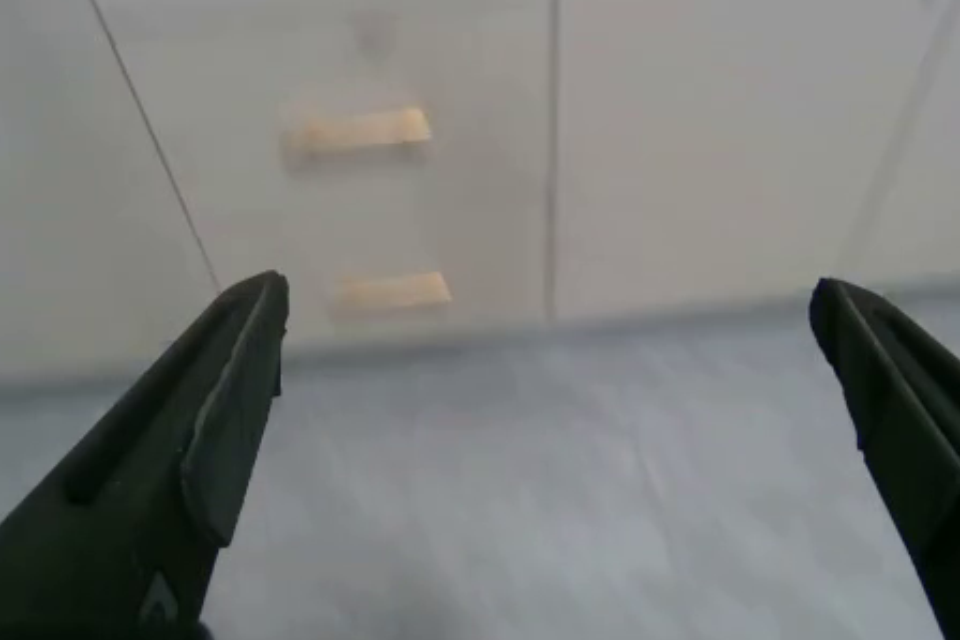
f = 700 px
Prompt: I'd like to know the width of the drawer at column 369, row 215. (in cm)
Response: It's about 39 centimetres across.

